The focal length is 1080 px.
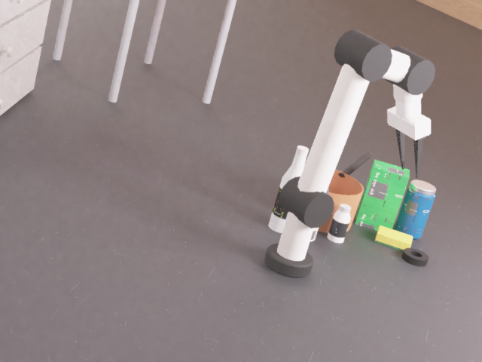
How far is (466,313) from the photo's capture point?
8.750 ft

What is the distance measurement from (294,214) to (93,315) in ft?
1.97

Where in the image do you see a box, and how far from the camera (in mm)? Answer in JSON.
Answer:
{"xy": [382, 196], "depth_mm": 2985}

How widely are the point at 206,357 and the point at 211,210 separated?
0.74m

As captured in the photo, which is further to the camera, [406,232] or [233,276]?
[406,232]

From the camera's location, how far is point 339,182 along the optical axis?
3.05m

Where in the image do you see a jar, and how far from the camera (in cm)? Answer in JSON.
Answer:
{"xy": [416, 208], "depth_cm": 298.7}

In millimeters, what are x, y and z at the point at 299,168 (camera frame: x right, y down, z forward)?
(150, -32, 2783)

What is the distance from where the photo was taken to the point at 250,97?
390.4 cm

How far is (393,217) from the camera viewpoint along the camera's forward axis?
3.00m

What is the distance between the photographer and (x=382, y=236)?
2.92 metres

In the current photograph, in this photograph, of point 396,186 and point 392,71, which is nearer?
point 392,71

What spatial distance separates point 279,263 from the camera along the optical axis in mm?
2589

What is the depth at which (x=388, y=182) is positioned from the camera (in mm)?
2970

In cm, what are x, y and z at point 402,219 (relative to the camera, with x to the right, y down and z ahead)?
(44.9, 10.6, 301.5)

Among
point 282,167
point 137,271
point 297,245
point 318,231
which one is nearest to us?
point 137,271

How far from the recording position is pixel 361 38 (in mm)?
2458

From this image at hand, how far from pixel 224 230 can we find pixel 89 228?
36.8cm

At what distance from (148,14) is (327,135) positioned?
7.607 feet
